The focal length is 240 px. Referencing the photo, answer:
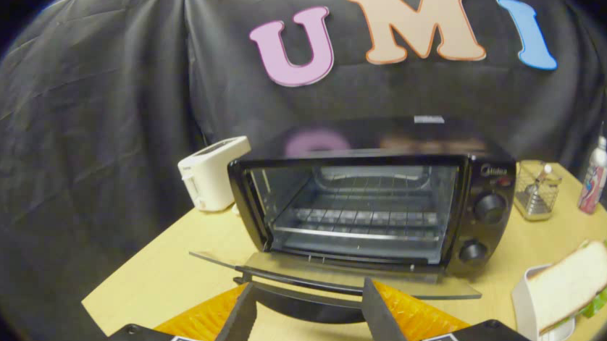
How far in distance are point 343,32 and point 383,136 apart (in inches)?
23.18

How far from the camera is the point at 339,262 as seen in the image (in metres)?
0.332

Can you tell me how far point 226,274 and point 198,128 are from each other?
0.857 meters

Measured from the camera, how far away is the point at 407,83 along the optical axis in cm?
66.3

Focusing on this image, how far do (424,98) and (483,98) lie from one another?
205mm

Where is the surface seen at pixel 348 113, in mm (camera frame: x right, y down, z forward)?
(152, -231, 799)

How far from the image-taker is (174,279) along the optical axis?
39.9 centimetres

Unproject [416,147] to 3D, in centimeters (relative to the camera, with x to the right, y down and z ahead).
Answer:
(12.5, -3.2, 24.2)

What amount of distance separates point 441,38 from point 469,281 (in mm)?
743

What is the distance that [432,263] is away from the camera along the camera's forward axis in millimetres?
268

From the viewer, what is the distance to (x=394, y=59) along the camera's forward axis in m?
0.638

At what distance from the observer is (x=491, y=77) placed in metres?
0.514

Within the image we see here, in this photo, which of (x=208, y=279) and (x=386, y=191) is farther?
(x=386, y=191)

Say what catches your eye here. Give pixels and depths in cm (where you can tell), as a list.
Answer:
- white dish [524, 302]
- door handle [300, 284]
- sandwich [571, 284]
- black toaster oven [375, 194]: 46.7 cm
- wooden table [152, 277]: 41.1 cm
- white toaster [211, 173]: 60.8 cm

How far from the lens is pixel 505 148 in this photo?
58.5 centimetres

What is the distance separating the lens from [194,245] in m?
0.507

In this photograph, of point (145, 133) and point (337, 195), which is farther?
point (145, 133)

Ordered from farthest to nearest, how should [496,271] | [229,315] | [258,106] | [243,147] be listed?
[258,106] > [243,147] > [496,271] > [229,315]
